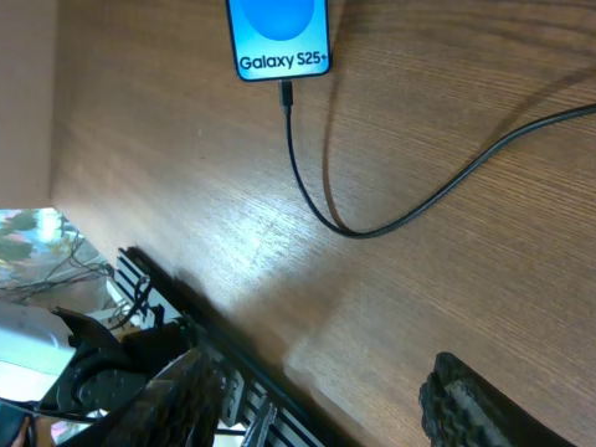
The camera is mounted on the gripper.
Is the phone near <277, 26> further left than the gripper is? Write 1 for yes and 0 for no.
1
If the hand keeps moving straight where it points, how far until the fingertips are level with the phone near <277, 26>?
0.248 m
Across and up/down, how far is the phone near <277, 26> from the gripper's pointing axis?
0.036 m to the left / 0.079 m up
